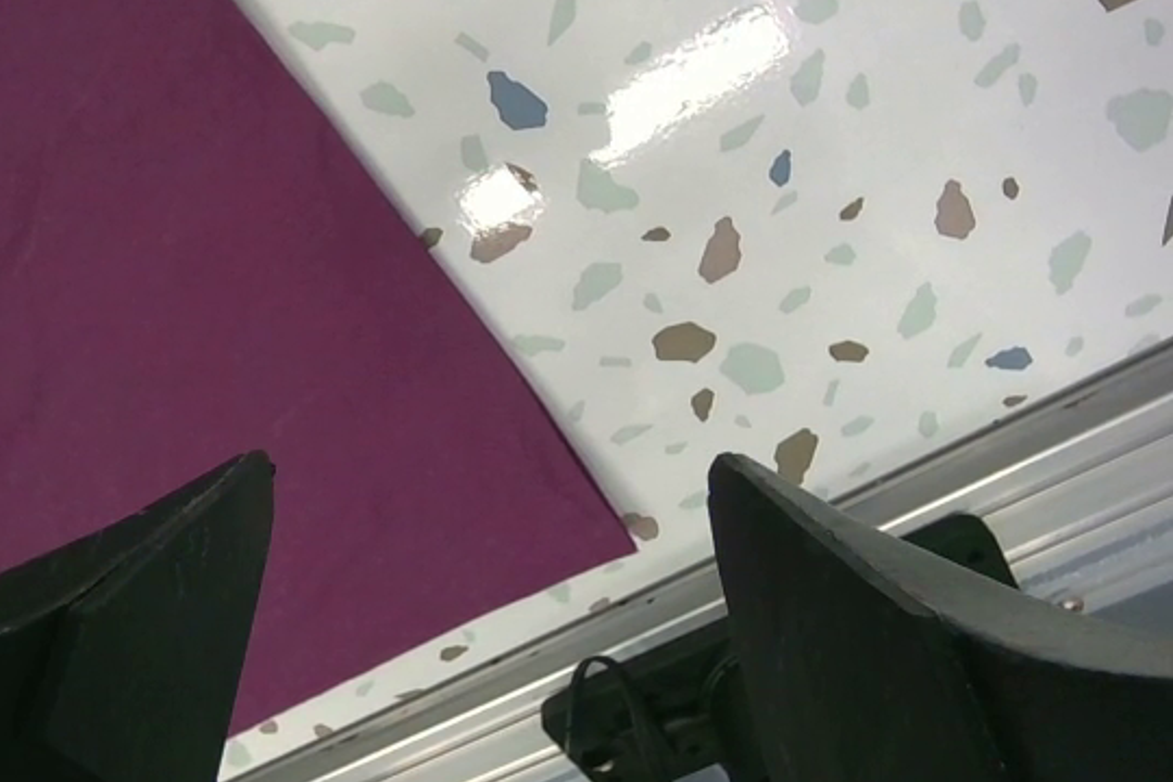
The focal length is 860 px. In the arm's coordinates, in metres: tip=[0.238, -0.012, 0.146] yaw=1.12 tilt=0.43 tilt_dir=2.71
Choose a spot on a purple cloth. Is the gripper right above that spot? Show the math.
Purple cloth: at (96, 261)
Going straight down, the gripper lands at: (498, 238)
Error right in the image ≈ -0.130 m
Error up in the image ≈ -0.006 m
Image right, in the arm's axes = (cos(yaw), sin(yaw)) = (cos(1.12), sin(1.12)) = (0.436, 0.900)
Image up, in the arm's axes = (-sin(yaw), cos(yaw)) = (-0.900, 0.436)
Move = error right × image right + error up × image up = -0.130 × (0.436, 0.900) + (-0.006) × (-0.900, 0.436) = (-0.051, -0.120) m
Goal = tip + move = (0.238, -0.012) + (-0.051, -0.120) = (0.187, -0.132) m
Distance to move = √((-0.051)² + (-0.120)²) = 0.130 m
Lined up (within 0.02 m)? 0.130 ≥ 0.02, so no
